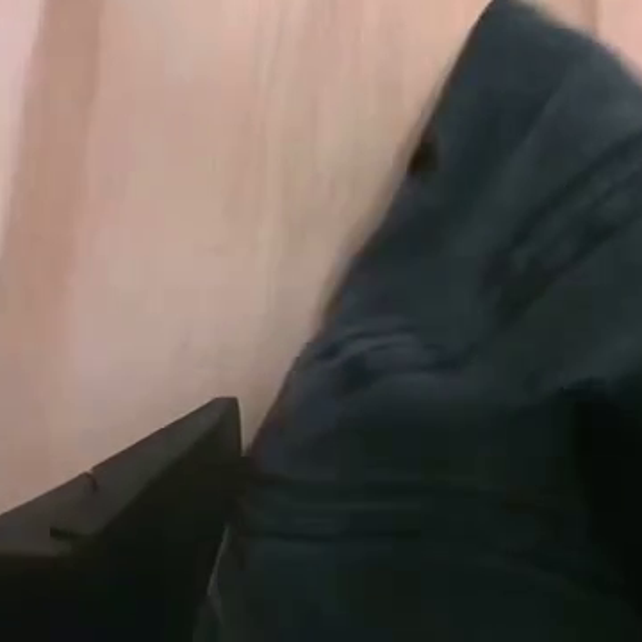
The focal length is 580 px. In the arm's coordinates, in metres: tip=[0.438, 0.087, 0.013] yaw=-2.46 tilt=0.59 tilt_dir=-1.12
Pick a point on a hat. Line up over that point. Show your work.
Hat: pixel (614, 357)
Spot straight below the gripper: (416, 423)
Offset right in the image ≈ 0.027 m
Offset up in the image ≈ 0.009 m
Image right, in the arm's axes = (cos(yaw), sin(yaw)) = (cos(-2.46), sin(-2.46)) = (-0.777, -0.630)
Image up, in the arm's axes = (-sin(yaw), cos(yaw)) = (0.630, -0.777)
Move = offset right * image right + offset up * image up = 0.027 * (-0.777, -0.630) + 0.009 * (0.630, -0.777) = (-0.015, -0.024) m
Goal = tip + move = (0.438, 0.087) + (-0.015, -0.024) = (0.423, 0.063) m
Distance to move = sqrt((-0.015)^2 + (-0.024)^2) = 0.028 m
Already lined up (within 0.02 m)? 0.028 >= 0.02, so no
